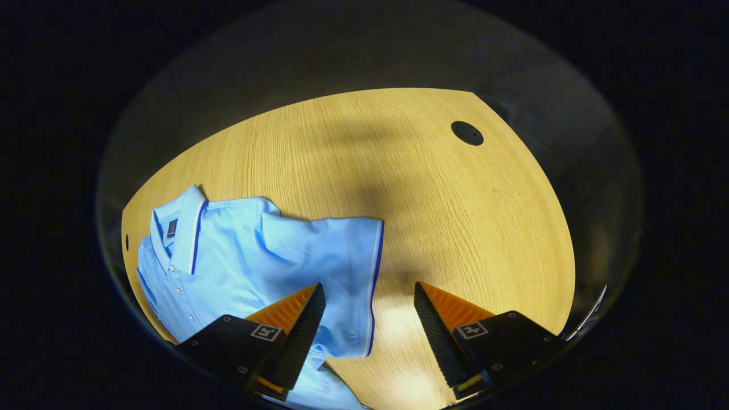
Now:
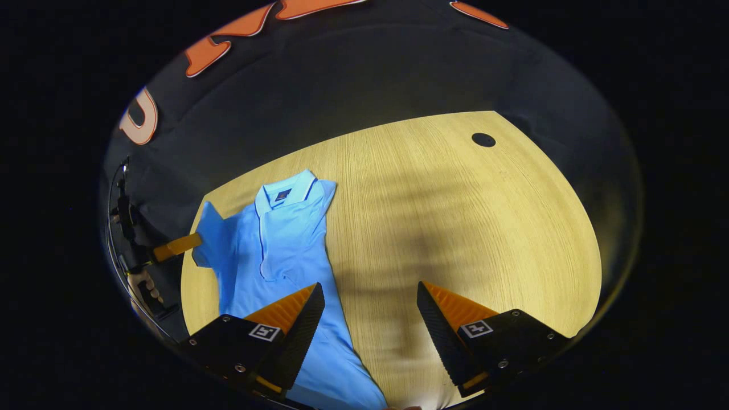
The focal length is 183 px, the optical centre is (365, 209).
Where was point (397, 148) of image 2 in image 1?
[331, 140]
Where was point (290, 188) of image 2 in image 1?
[177, 218]
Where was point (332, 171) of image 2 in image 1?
[227, 186]
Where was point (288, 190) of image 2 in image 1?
[175, 221]
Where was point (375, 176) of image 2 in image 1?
[292, 201]
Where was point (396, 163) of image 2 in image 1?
[329, 172]
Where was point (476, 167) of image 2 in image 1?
[464, 183]
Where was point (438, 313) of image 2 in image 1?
on the gripper
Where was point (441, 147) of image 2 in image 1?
[407, 142]
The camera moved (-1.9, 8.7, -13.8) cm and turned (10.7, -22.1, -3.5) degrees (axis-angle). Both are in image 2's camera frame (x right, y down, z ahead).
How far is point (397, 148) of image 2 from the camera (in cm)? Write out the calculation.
Match in image 1: (331, 140)
Lens distortion: too large to triangulate
Depth by eye ≈ 34.4 cm
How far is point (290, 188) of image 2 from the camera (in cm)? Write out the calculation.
Match in image 1: (177, 218)
Lens distortion: too large to triangulate
Depth by eye ≈ 36.6 cm
